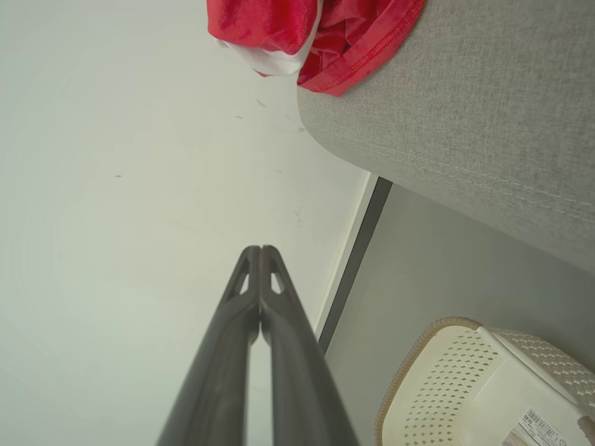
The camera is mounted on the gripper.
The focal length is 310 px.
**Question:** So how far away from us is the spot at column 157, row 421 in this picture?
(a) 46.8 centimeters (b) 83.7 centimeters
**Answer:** b

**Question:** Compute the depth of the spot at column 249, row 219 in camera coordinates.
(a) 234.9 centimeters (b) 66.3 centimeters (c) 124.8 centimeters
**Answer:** b

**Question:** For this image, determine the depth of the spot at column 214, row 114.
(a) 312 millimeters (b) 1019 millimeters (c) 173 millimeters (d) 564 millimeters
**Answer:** d

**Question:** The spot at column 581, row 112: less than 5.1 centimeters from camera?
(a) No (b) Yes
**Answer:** a

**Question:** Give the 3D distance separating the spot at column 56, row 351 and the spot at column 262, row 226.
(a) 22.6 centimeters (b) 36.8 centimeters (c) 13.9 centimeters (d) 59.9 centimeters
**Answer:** d

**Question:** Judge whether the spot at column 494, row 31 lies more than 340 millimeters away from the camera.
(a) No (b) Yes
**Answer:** a

